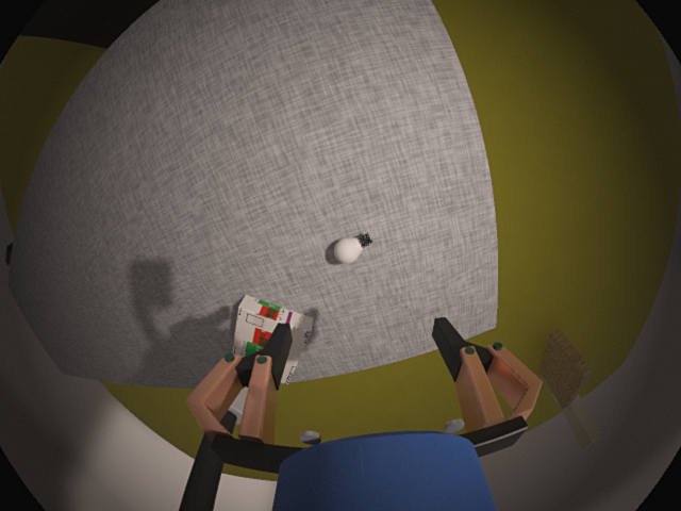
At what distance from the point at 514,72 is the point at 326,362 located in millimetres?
1408

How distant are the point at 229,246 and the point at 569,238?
1802 mm

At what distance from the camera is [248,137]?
0.19 metres

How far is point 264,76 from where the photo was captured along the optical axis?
170mm

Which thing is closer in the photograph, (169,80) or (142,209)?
(169,80)

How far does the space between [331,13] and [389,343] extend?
0.37 meters

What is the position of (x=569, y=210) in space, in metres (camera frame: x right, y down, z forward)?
(1.398, -0.276, 0.991)

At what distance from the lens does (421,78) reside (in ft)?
0.56

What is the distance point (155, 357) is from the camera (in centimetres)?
33.3

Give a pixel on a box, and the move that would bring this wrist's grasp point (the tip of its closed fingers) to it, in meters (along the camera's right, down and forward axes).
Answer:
[261,327], offset (-0.100, 0.040, 0.131)

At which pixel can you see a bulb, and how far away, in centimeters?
[351, 248], 21.6 centimeters

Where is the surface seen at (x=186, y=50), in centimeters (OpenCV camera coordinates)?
(-15.8, -21.0, 14.9)

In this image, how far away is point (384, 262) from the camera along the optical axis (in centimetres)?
24.5

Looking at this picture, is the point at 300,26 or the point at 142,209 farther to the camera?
the point at 142,209

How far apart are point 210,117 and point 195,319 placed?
254mm

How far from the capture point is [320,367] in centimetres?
31.4

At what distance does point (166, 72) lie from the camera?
15.7 centimetres

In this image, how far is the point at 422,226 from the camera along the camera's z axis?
22.8 cm

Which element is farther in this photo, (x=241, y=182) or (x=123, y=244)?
(x=123, y=244)
